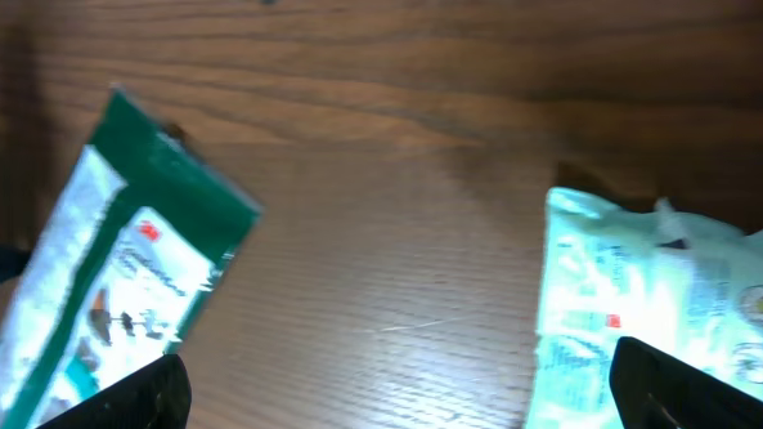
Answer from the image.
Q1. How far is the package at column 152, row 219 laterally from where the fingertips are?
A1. 5.9in left

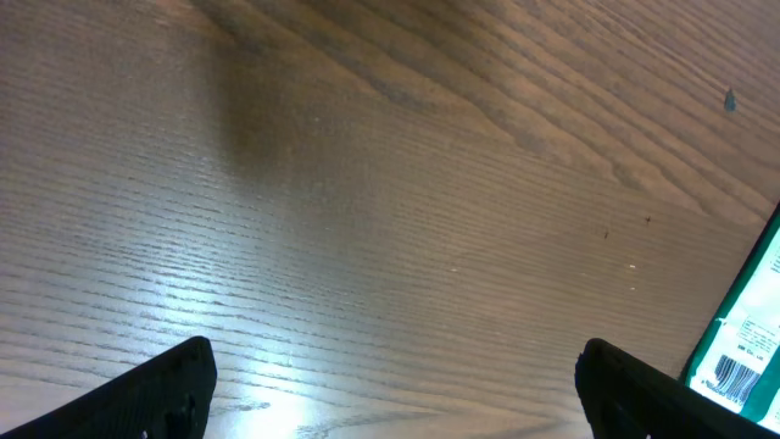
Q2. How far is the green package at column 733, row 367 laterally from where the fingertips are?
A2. 11.0in right

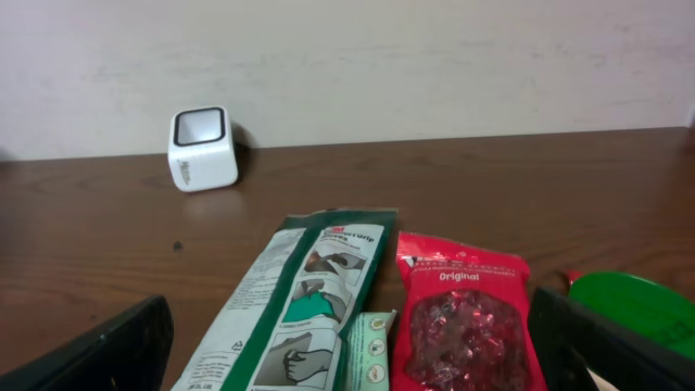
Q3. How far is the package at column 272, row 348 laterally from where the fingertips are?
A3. 2.0in left

